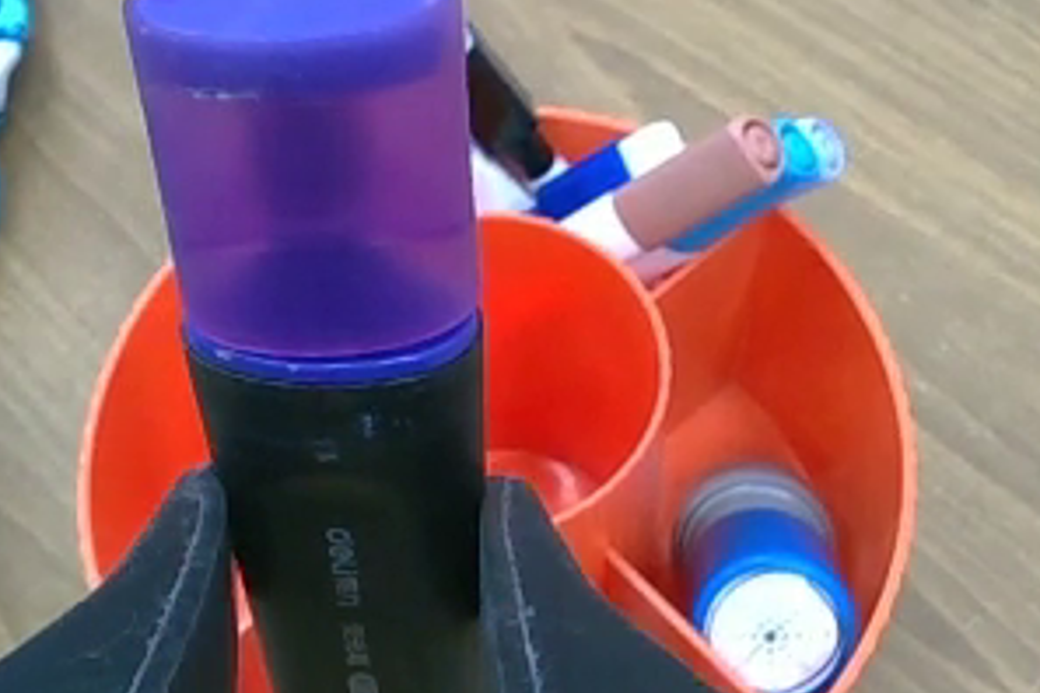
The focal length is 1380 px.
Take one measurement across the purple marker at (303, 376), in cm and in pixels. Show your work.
True span ≈ 2.6 cm
Endpoints: (196, 383), (479, 365)
Span in the image = sqrt((479 - 196)^2 + (383 - 365)^2) = 284 px
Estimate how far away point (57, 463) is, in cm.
36.1
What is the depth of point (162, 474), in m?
0.277
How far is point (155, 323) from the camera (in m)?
0.271
